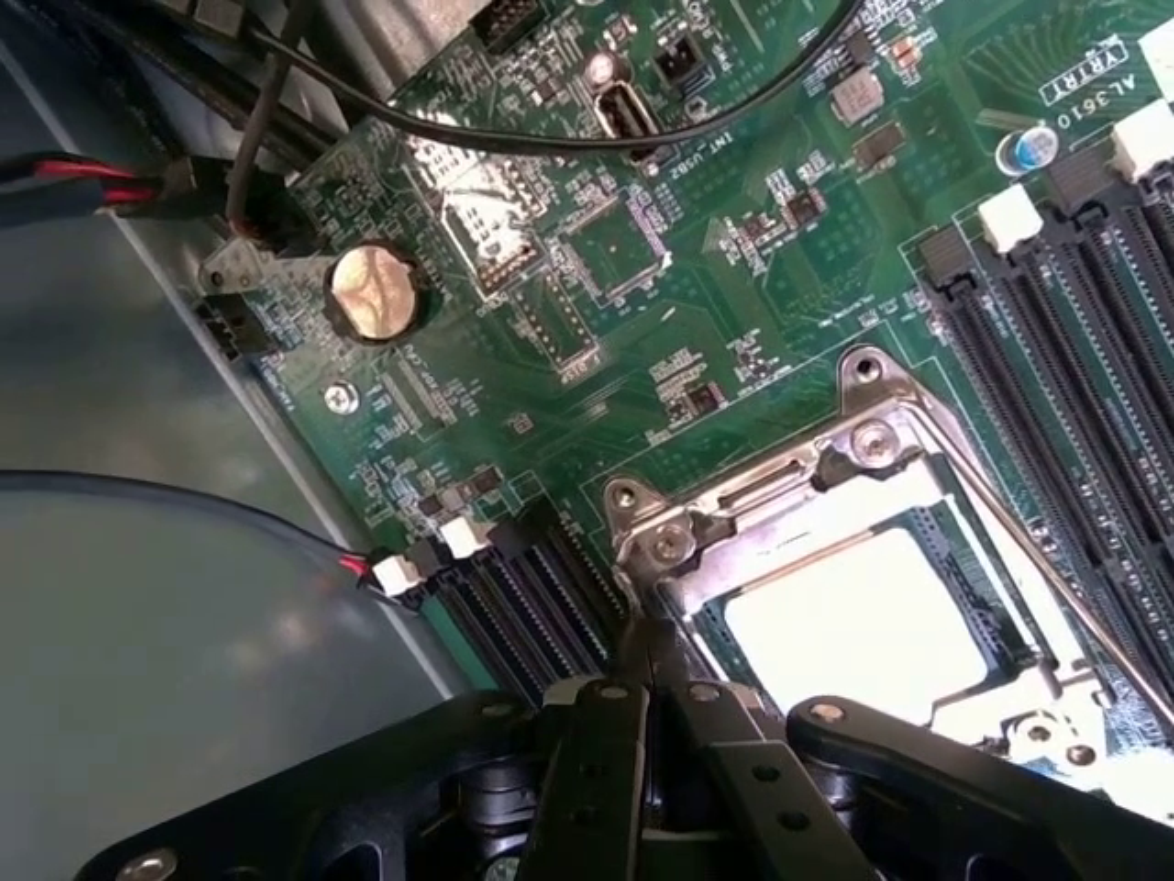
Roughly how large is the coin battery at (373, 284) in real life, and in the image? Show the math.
Physical span ≈ 2.1 cm
Endpoints: (373, 245), (373, 342)
Apparent span = 342 - 245 = 97 px
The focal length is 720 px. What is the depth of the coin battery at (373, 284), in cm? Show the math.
Distance = focal length · physical span / apparent span = 720 · 2.1 / 97 = 15.6 cm
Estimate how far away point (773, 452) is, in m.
0.15
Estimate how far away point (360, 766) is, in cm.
9.1
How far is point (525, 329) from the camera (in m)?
0.15
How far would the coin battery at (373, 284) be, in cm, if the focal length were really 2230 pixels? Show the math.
Distance = focal length · physical span / apparent span = 2230 · 2.1 / 97 = 48.3 cm
